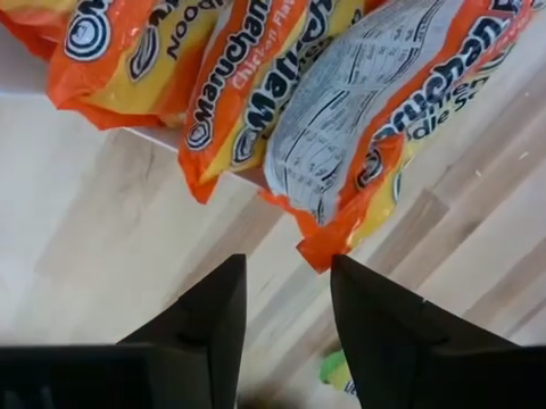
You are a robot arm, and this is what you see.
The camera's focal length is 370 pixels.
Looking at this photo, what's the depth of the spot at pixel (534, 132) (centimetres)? I'd estimate 30.6cm.
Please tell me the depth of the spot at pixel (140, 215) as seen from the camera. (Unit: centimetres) Depth: 24.8cm.
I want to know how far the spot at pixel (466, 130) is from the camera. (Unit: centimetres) Its depth is about 28.7cm.
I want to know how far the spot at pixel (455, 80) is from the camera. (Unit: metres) I'd say 0.102m.
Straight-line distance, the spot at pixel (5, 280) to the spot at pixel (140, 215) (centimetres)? Roughly 10.5cm.
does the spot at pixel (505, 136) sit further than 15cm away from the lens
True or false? True.
